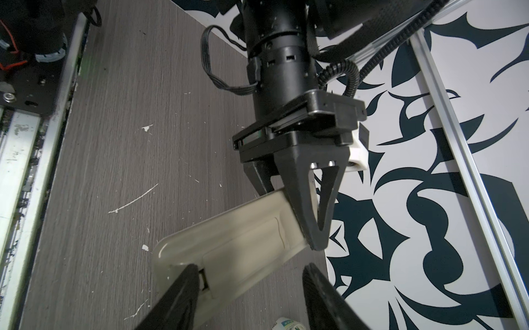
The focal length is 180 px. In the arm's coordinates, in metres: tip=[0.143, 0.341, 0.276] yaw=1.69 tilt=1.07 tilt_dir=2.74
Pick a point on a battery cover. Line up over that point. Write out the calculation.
Battery cover: at (243, 257)
Where the gripper would land: (230, 270)
Offset right in the picture ≈ 0.008 m
Offset up in the picture ≈ 0.006 m
Picture right, in the arm's axes = (cos(yaw), sin(yaw)) = (cos(1.69), sin(1.69)) = (-0.119, 0.993)
Picture up, in the arm's axes = (-sin(yaw), cos(yaw)) = (-0.993, -0.119)
Move = offset right * picture right + offset up * picture up = 0.008 * (-0.119, 0.993) + 0.006 * (-0.993, -0.119) = (-0.007, 0.007) m
New position = tip + move = (0.143, 0.341) + (-0.007, 0.007) = (0.136, 0.348) m
Length of the move = sqrt((-0.007)^2 + 0.007^2) = 0.010 m
Lined up to begin with (within 0.02 m)? 0.010 < 0.02, so yes
